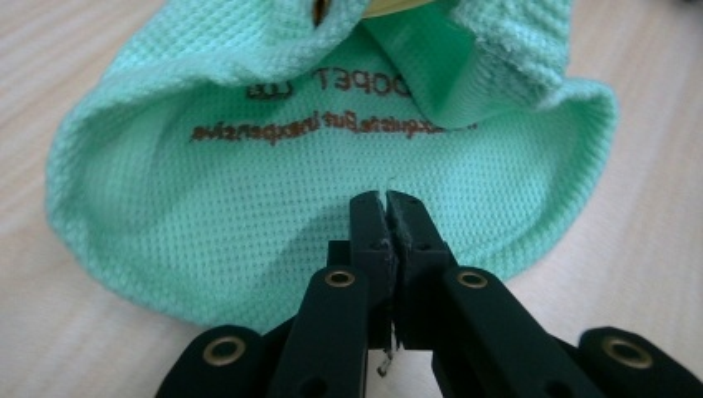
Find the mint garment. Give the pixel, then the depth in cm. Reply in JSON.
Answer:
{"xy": [315, 191], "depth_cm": 9.8}

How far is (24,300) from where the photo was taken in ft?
0.317

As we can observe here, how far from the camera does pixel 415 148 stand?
0.350ft

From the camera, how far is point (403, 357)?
0.091 meters

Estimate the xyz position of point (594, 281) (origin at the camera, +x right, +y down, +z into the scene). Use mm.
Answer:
(82, 28, 119)

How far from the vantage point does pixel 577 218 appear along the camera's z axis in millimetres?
117

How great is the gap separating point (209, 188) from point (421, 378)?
0.246ft

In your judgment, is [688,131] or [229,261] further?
[688,131]

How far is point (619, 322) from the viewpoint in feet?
0.379

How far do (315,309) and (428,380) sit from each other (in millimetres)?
52

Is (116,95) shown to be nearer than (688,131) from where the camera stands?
Yes

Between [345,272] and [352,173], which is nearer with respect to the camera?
[345,272]

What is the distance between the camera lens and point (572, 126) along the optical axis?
0.116 meters

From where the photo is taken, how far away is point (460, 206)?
0.338 feet

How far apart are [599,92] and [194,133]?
0.392 feet

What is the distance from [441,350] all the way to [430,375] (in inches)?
1.13

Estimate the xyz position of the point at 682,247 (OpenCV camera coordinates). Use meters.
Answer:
(0.118, 0.018, 0.127)

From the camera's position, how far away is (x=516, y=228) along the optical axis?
0.341 feet
